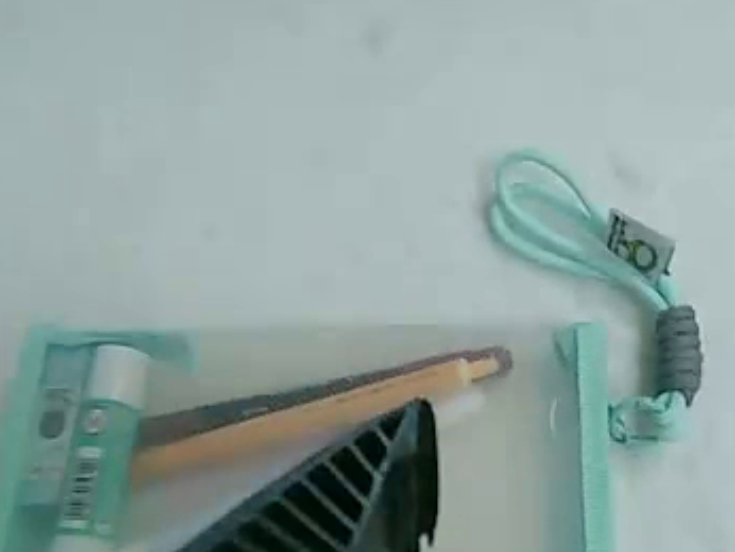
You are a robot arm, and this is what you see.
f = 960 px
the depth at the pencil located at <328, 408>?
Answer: 35.4 cm.
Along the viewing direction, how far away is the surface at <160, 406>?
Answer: 37.6 cm.
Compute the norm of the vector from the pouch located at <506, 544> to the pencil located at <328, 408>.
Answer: 8.1 cm.
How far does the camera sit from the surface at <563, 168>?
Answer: 39.3 cm.
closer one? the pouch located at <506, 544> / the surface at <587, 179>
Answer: The pouch located at <506, 544>.
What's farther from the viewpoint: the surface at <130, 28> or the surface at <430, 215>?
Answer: The surface at <130, 28>.
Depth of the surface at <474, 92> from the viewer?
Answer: 42.0 cm.
